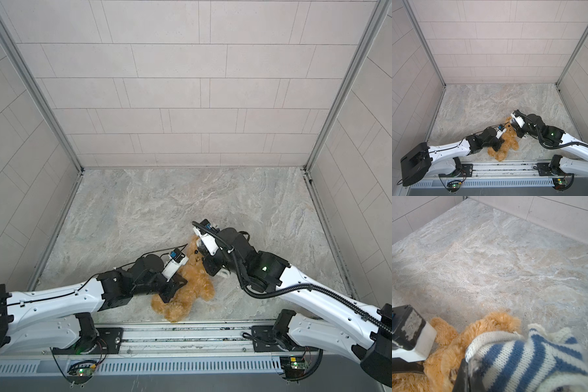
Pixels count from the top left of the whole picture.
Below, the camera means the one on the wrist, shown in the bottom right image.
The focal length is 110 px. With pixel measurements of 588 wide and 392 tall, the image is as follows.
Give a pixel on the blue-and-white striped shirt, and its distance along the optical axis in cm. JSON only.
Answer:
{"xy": [526, 357], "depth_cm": 10.3}

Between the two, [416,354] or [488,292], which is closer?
[416,354]

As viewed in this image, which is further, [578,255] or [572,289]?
[578,255]

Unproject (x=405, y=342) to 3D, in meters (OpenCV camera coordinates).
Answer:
(-0.068, 0.037, 0.075)

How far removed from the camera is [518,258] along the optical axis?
44.1 centimetres

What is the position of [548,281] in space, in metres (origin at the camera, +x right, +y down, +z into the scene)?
(0.175, -0.033, 0.398)

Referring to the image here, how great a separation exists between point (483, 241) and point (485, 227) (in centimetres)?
9.1

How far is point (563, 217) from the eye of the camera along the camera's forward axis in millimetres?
512

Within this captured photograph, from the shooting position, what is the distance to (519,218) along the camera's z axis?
56.6cm

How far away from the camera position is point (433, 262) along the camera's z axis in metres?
0.404

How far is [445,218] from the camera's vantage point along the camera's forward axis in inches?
21.76

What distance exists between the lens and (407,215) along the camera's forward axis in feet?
1.620

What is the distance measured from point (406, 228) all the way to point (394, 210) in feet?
0.267

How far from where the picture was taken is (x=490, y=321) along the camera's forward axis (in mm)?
160

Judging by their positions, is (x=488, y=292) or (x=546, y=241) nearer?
(x=488, y=292)

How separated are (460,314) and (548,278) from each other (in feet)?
0.986

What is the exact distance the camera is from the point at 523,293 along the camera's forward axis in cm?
36.8

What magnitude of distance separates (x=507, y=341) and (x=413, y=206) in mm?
711
